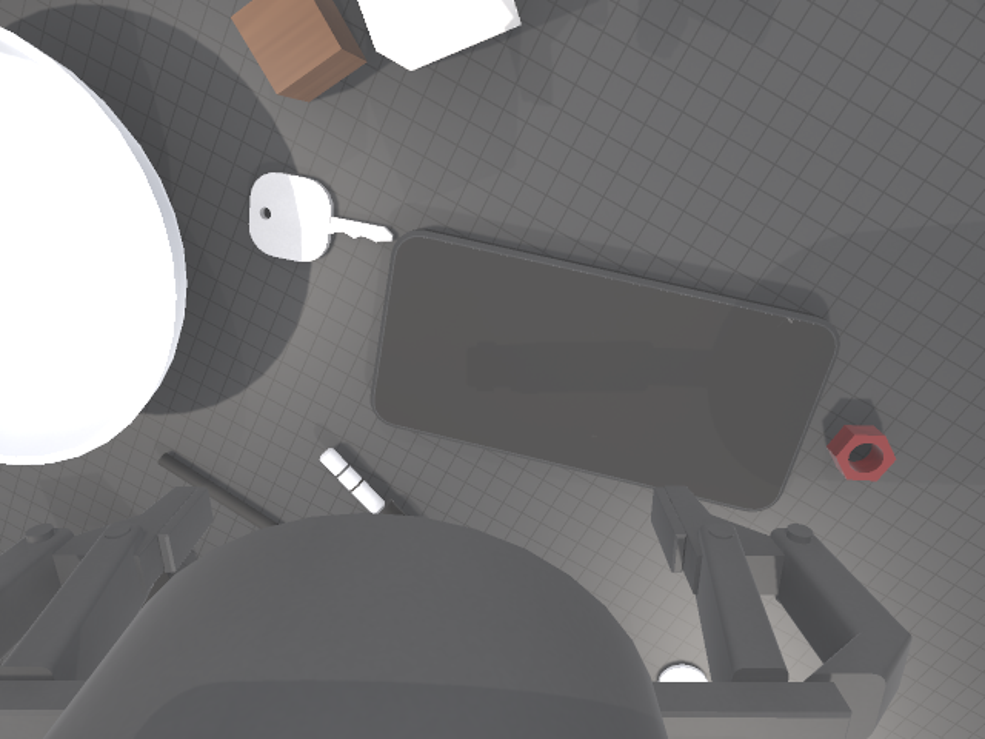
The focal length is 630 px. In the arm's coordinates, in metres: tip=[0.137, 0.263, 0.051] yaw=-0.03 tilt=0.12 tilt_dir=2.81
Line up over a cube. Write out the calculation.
Cube: at (299, 45)
Where the gripper would land: (478, 392)
Offset right in the image ≈ -0.047 m
Offset up in the image ≈ 0.106 m
Image right, in the arm's axes = (cos(yaw), sin(yaw)) = (cos(-0.03), sin(-0.03)) = (1.000, -0.030)
Image up, in the arm's axes = (-sin(yaw), cos(yaw)) = (0.030, 1.000)
Move = offset right × image right + offset up × image up = -0.047 × (1.000, -0.030) + 0.106 × (0.030, 1.000) = (-0.044, 0.107) m
New position = tip + move = (0.137, 0.263) + (-0.044, 0.107) = (0.093, 0.370) m
Length of the move = √((-0.044)² + 0.107²) = 0.116 m
Lined up before moving (within 0.02 m)? 0.116 ≥ 0.02, so no
